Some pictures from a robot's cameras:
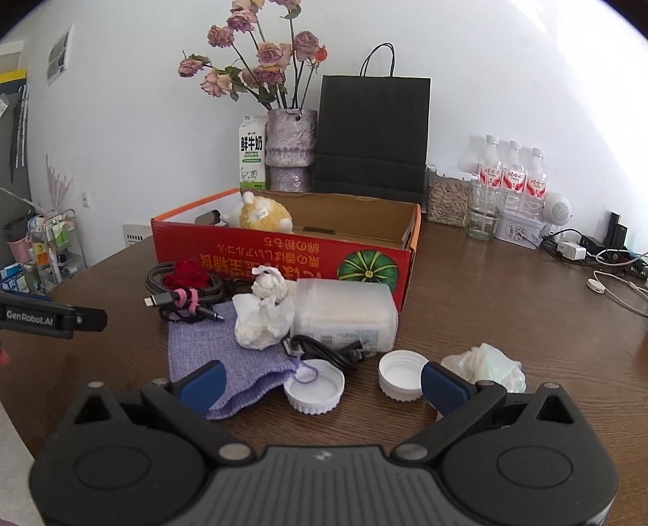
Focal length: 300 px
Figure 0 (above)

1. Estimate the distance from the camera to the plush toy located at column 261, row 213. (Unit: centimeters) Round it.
30 cm
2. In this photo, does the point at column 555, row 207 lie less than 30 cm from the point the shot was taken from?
no
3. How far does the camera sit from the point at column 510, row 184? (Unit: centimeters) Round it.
58 cm
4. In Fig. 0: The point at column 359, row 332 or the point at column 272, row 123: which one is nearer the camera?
the point at column 359, row 332
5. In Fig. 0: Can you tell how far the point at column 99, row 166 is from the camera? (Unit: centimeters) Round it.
107 cm
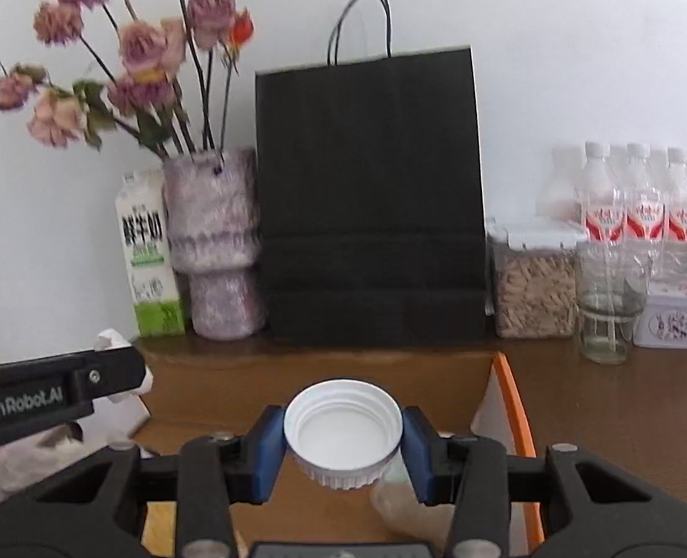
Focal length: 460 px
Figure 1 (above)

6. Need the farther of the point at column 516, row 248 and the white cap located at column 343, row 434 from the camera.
the point at column 516, row 248
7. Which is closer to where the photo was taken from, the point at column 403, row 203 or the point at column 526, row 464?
the point at column 526, row 464
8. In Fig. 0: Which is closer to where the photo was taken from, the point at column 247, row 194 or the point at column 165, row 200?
the point at column 247, row 194
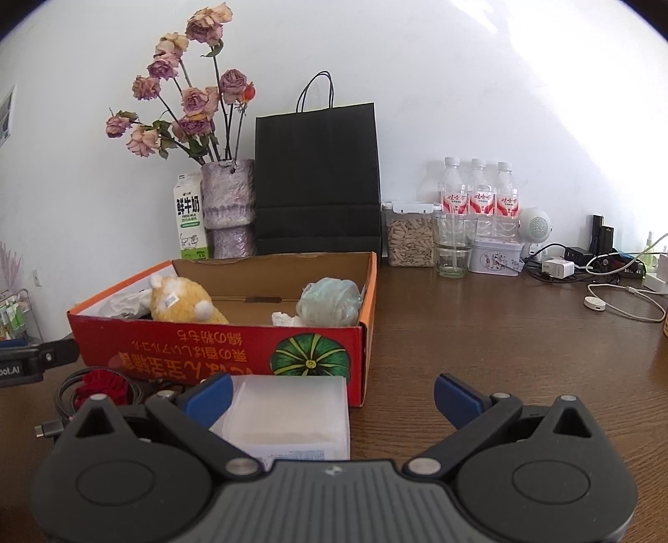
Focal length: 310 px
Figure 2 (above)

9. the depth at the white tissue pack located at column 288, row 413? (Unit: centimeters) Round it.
17 cm
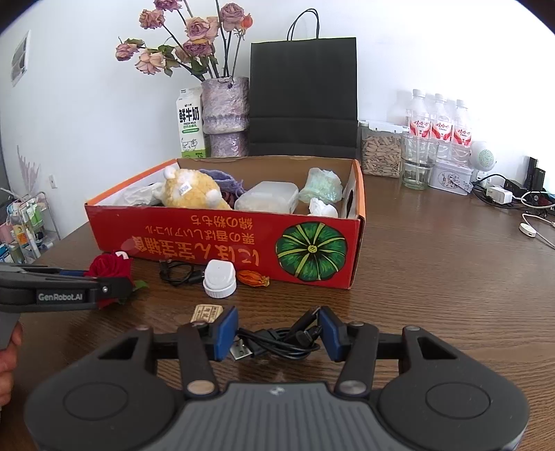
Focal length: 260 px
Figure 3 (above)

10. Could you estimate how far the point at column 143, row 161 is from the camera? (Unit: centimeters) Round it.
85 cm
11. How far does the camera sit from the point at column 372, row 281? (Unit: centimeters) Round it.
24 cm
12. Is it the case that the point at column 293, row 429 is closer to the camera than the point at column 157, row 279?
yes
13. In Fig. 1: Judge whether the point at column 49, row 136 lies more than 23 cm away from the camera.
yes
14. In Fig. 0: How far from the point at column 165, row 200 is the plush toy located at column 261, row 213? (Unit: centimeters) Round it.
95 cm
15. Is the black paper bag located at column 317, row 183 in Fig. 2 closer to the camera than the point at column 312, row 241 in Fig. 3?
no
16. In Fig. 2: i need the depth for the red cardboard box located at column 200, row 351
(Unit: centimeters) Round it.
23 cm
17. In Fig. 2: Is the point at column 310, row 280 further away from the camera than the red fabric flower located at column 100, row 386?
yes
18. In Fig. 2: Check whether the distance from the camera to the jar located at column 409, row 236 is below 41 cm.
no
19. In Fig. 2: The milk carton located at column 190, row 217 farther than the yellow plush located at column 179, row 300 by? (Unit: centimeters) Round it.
43 cm
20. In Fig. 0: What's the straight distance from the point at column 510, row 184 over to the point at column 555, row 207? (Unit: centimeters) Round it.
13 cm
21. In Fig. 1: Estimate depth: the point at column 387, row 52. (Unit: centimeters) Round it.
54 cm
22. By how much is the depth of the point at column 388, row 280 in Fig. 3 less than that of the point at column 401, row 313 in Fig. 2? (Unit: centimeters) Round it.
16 cm
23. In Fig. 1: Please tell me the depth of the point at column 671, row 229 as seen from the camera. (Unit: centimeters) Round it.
48 cm
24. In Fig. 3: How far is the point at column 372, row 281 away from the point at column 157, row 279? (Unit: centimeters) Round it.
22 cm
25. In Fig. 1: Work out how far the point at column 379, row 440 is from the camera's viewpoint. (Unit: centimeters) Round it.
13 cm
